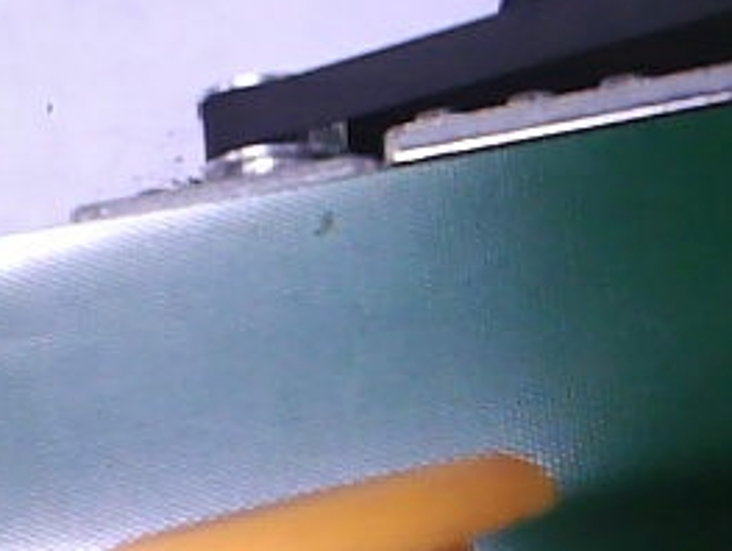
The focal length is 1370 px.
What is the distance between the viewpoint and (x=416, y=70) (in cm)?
22.0

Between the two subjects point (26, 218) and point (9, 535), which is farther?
point (26, 218)

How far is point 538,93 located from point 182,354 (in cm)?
6.9

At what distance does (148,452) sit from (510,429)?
0.175 feet

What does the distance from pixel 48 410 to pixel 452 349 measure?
0.202ft

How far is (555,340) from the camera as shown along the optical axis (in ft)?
0.62

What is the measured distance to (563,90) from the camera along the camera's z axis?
0.709 ft

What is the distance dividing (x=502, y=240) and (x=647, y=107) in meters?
0.03

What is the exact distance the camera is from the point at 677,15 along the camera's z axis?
201 mm

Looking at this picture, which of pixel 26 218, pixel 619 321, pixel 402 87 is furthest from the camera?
pixel 26 218

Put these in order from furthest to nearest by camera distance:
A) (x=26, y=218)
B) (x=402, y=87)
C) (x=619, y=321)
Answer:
(x=26, y=218), (x=402, y=87), (x=619, y=321)

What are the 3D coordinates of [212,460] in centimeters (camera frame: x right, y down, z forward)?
(-2.2, 2.7, 19.8)

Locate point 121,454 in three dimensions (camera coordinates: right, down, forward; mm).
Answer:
(-36, 26, 201)

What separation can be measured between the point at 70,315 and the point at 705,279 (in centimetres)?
9.3

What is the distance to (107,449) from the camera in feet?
0.66

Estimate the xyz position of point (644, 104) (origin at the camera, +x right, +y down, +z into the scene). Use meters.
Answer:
(0.039, -0.024, 0.194)

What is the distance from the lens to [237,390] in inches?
7.85

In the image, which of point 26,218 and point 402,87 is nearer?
point 402,87

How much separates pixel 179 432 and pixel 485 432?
4.5 cm

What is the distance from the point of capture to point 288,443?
196 millimetres

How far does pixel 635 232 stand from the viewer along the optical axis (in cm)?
19.1

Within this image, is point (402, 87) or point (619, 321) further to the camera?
point (402, 87)

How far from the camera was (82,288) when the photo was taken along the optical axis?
0.21 meters
